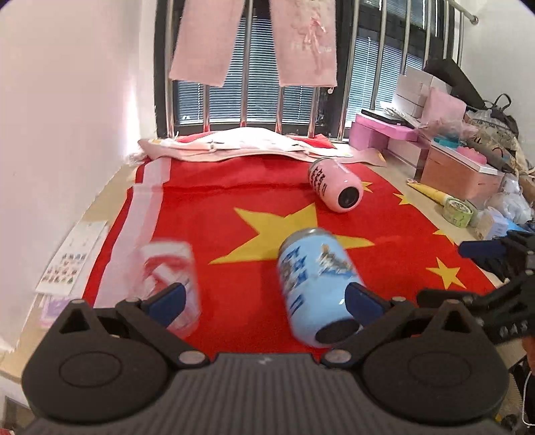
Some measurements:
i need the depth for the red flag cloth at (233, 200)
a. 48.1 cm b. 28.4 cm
a
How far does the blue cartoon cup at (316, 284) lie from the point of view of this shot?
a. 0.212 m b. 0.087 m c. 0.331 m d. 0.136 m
a
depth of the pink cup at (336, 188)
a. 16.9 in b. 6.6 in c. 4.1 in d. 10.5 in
a
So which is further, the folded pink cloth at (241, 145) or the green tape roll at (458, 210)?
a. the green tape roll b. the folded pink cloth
b
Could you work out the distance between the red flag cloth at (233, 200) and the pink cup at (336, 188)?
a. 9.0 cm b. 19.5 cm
b
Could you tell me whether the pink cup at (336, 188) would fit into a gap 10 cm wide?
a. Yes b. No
a
